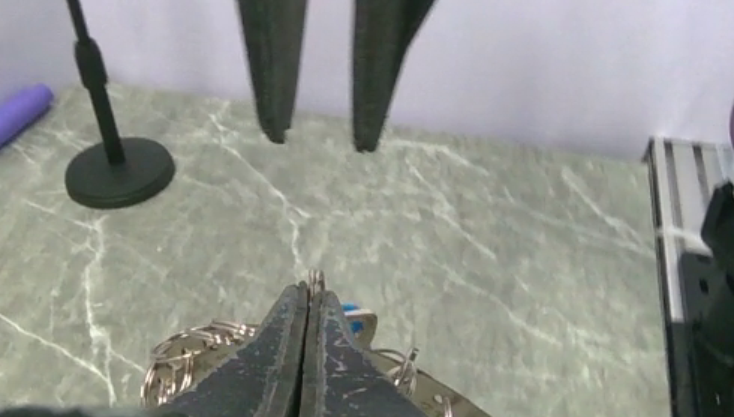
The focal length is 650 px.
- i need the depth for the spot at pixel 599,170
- 69.0 centimeters
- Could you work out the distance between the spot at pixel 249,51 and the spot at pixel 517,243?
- 48.4 centimeters
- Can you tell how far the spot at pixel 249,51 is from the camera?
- 14.7 centimeters
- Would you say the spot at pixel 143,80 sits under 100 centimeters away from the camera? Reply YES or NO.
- YES
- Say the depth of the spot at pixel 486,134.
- 77.8 centimeters
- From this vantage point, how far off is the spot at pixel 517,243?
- 59.8 centimeters
